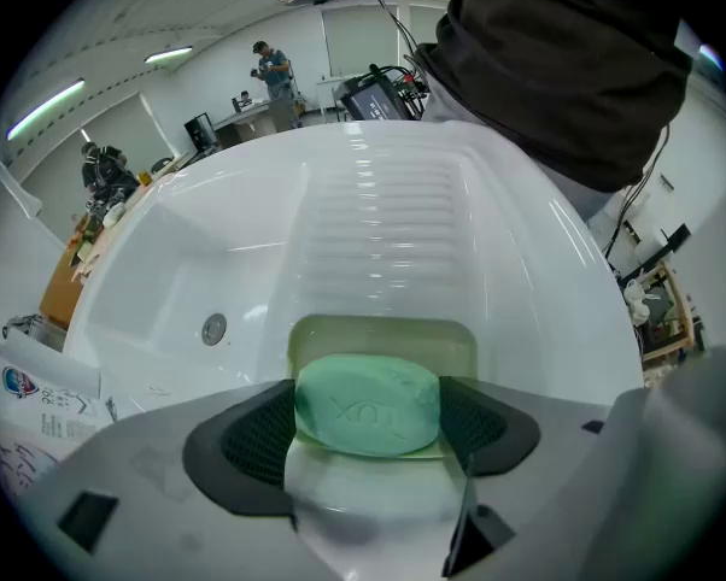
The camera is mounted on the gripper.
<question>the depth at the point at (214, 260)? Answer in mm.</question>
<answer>around 311 millimeters</answer>
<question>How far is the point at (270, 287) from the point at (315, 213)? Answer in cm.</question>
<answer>around 15.7 centimeters</answer>
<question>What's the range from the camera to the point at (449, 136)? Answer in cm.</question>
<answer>around 17.3 centimeters</answer>
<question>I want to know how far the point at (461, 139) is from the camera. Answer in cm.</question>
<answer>around 16.9 centimeters</answer>
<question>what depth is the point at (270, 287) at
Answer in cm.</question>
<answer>around 27.3 centimeters</answer>
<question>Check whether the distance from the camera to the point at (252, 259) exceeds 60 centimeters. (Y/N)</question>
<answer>N</answer>
